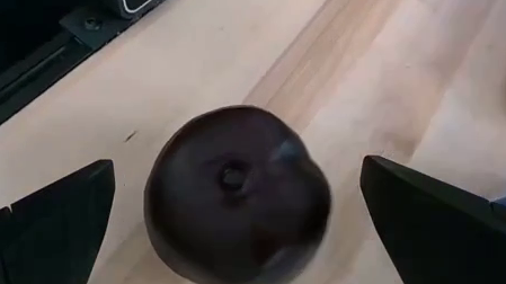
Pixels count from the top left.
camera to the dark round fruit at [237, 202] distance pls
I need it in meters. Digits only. 0.094
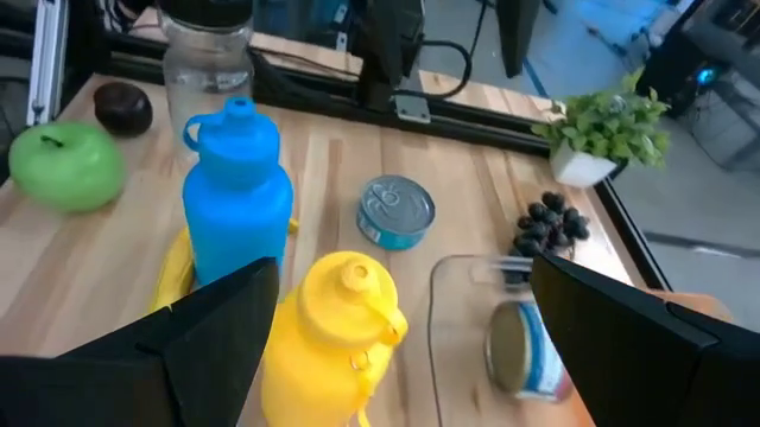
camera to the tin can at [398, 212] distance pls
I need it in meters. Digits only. 0.424
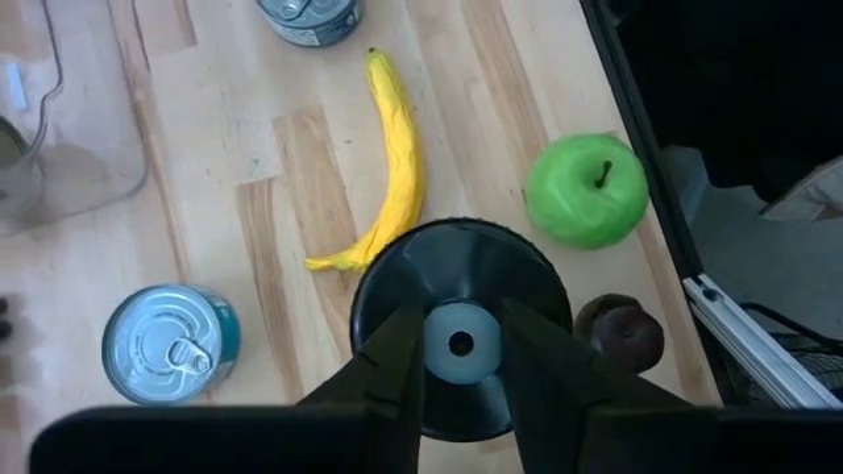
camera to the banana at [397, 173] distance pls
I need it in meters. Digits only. 0.306
